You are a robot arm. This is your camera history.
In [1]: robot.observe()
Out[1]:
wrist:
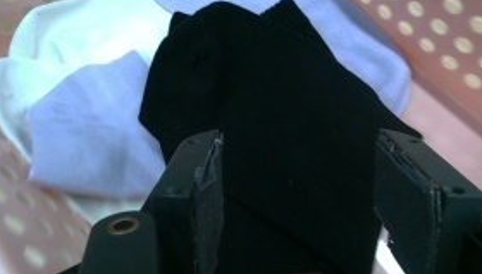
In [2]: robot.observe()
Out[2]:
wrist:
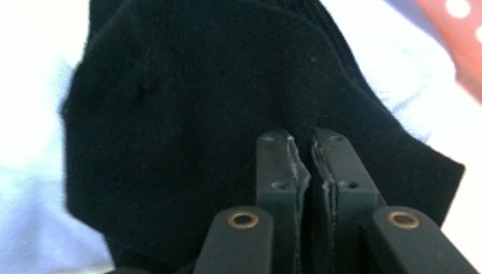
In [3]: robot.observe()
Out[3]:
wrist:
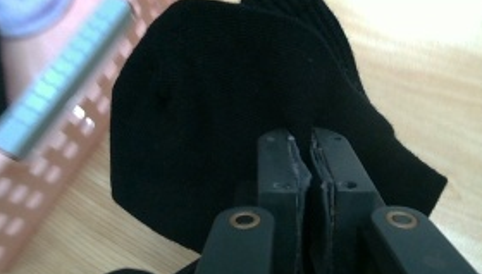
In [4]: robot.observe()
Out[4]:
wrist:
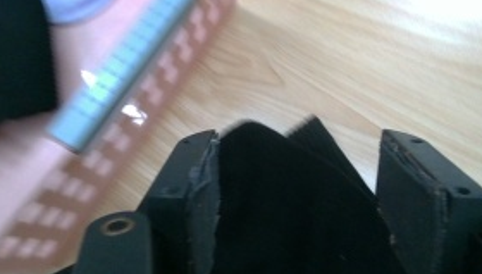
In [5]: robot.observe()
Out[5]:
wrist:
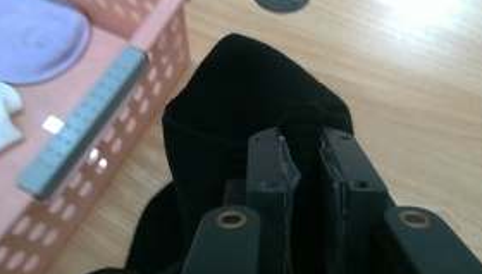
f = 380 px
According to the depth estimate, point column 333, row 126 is 12.0 centimetres from the camera.
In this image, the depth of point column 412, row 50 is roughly 28.4 centimetres.
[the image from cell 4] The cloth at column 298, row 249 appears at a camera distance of 19.7 centimetres.
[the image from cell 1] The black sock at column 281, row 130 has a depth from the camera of 19.6 centimetres.
